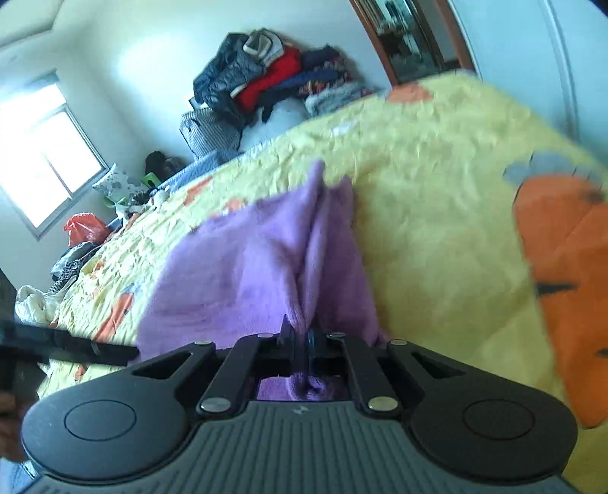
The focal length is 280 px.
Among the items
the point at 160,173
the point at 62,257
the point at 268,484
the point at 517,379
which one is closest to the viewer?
the point at 268,484

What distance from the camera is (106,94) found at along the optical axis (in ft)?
7.620

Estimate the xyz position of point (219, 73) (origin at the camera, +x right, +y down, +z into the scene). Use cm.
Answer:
(-61.6, -136.6, 175.8)

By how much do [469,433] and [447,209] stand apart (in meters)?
0.190

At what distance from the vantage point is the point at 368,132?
0.405 metres

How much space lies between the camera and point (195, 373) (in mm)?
70

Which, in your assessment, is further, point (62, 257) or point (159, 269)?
point (62, 257)

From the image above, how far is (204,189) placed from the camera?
69.2cm

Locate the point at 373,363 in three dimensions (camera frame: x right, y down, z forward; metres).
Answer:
(0.021, 0.031, 0.075)

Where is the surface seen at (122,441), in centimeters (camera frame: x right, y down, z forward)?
(-3.4, 3.6, 3.8)

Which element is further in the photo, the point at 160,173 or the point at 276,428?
the point at 160,173

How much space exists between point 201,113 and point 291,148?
1.602m

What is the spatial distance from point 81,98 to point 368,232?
349.5 centimetres

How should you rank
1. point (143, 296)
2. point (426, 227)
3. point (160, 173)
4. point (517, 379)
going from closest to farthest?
point (517, 379), point (426, 227), point (143, 296), point (160, 173)

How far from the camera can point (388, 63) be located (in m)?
1.824

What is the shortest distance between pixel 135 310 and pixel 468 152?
486mm

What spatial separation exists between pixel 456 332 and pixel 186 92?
2956 millimetres

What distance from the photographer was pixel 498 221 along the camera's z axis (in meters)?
0.162

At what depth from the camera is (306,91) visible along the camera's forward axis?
5.747 feet

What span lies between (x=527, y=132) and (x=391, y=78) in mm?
2208

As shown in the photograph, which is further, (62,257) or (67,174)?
(67,174)

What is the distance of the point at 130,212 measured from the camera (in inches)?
40.16

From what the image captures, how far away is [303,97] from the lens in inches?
70.74
